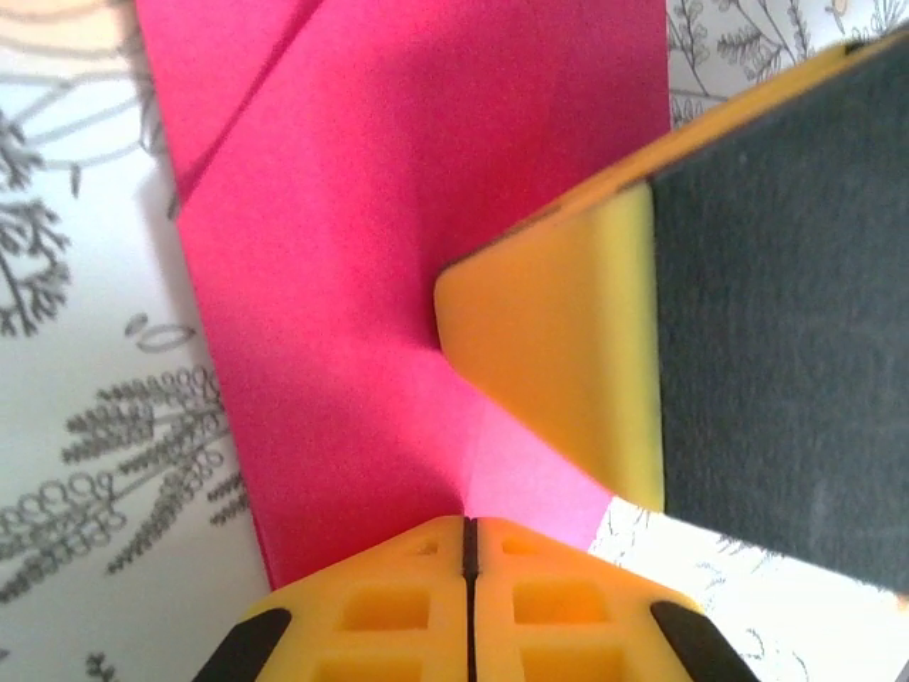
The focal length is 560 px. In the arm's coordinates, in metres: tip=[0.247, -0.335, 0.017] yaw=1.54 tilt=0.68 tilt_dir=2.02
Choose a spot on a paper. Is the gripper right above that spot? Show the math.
Paper: pixel (412, 127)
Spot straight below the gripper: (459, 537)
Offset right in the image ≈ -0.008 m
Offset up in the image ≈ 0.067 m
Image right, in the arm's axes = (cos(yaw), sin(yaw)) = (cos(1.54), sin(1.54)) = (0.031, 1.000)
Image up, in the arm's axes = (-sin(yaw), cos(yaw)) = (-1.000, 0.031)
Move = offset right * image right + offset up * image up = -0.008 * (0.031, 1.000) + 0.067 * (-1.000, 0.031) = (-0.067, -0.006) m
Target = tip + move = (0.247, -0.335) + (-0.067, -0.006) = (0.180, -0.341) m
Distance to move = sqrt((-0.067)^2 + (-0.006)^2) = 0.067 m
Lined up (within 0.02 m)? 0.067 >= 0.02, so no
